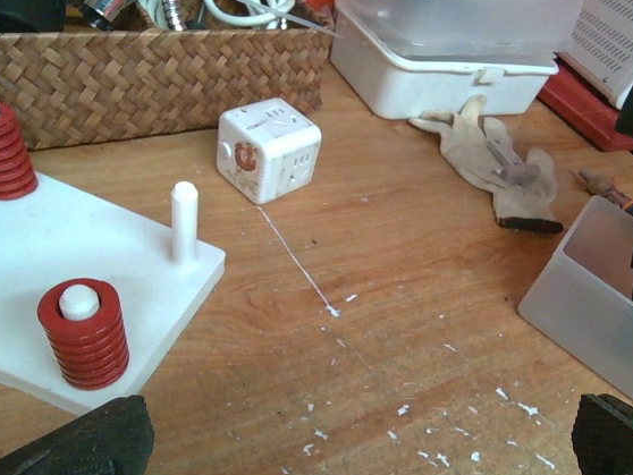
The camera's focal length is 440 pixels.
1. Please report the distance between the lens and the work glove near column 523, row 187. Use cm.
about 46 centimeters
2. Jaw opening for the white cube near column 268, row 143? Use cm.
about 9 centimeters
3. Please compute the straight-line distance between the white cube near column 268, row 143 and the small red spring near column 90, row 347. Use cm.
about 18 centimeters
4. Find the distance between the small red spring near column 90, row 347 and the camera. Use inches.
about 7 inches
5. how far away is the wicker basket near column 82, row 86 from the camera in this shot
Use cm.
about 30 centimeters
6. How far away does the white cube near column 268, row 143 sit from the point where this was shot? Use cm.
about 31 centimeters
